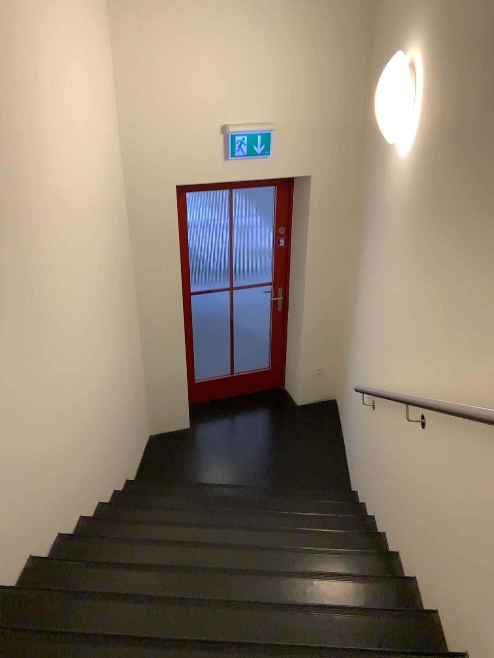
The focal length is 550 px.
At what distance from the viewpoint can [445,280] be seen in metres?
1.97

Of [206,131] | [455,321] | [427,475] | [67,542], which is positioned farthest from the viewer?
[206,131]

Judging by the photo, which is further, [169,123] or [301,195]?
[301,195]

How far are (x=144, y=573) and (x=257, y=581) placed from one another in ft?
1.54

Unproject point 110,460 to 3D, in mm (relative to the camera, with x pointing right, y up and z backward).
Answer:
(-875, -895, -3541)

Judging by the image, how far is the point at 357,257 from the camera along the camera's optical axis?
4.12 metres

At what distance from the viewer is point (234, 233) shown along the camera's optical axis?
491 cm

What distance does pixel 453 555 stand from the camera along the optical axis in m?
1.79

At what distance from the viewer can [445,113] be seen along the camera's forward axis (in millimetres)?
2014

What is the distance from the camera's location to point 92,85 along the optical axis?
297 centimetres

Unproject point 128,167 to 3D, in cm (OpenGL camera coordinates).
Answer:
(-78, 103, -364)

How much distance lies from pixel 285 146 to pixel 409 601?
300 centimetres

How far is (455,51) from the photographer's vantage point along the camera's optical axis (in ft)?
6.28

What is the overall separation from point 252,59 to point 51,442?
8.84 ft

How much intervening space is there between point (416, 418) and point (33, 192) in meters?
1.84

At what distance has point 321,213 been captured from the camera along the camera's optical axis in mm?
4344

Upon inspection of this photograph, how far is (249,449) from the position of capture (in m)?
4.56

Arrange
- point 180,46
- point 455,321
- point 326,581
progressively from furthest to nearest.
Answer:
point 180,46, point 326,581, point 455,321

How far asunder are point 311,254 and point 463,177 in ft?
8.90

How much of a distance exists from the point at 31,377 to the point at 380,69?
106 inches

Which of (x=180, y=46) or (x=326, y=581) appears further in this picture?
(x=180, y=46)

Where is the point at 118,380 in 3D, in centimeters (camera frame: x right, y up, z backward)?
(-85, -39, -363)

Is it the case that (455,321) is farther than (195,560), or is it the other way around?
(195,560)
